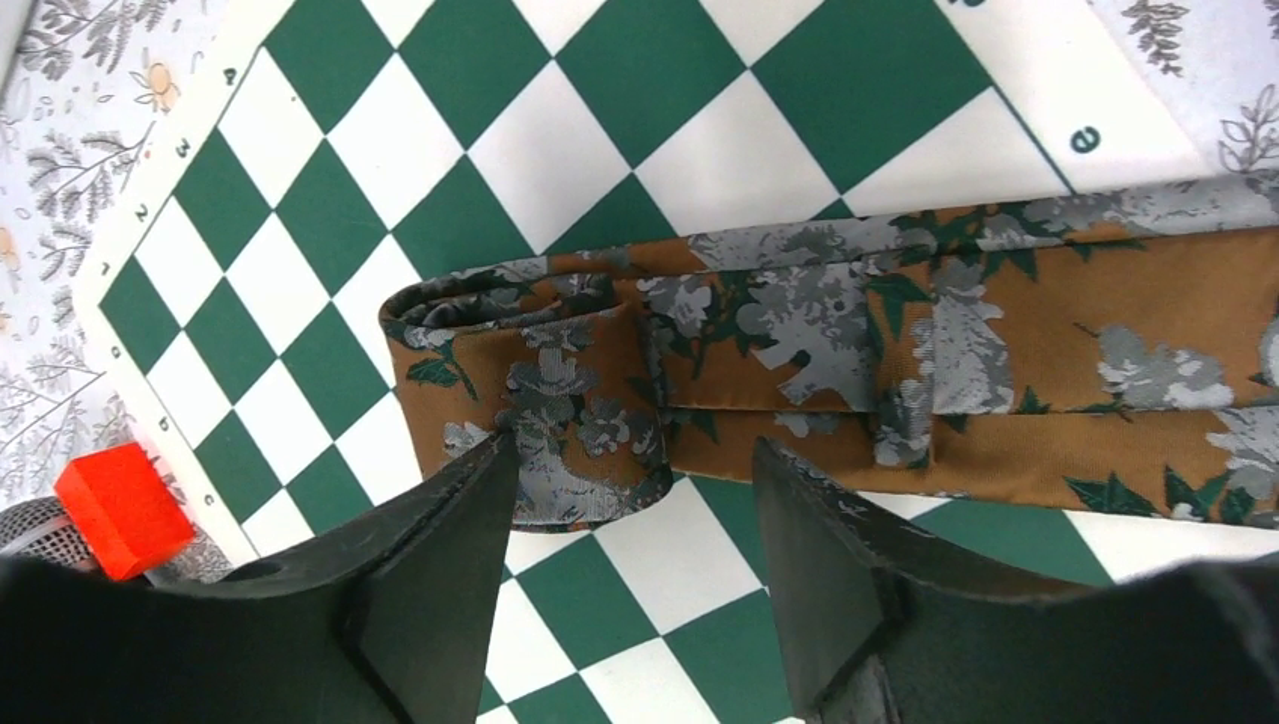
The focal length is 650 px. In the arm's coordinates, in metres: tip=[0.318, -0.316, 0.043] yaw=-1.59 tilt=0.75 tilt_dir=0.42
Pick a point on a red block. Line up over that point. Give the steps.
Red block: pixel (130, 521)
Spot straight below the gripper: (633, 450)
Offset right in the image ≈ -0.232 m
Offset up in the image ≈ -0.068 m
Image right, in the arm's axes = (cos(yaw), sin(yaw)) = (cos(-1.59), sin(-1.59)) = (-0.019, -1.000)
Image up, in the arm's axes = (-sin(yaw), cos(yaw)) = (1.000, -0.019)
Move = offset right * image right + offset up * image up = -0.232 * (-0.019, -1.000) + (-0.068) * (1.000, -0.019) = (-0.064, 0.233) m
Target = tip + move = (0.318, -0.316) + (-0.064, 0.233) = (0.254, -0.083) m
Length of the move = sqrt((-0.064)^2 + 0.233^2) = 0.242 m
Lined up already (within 0.02 m)? 0.242 >= 0.02, so no
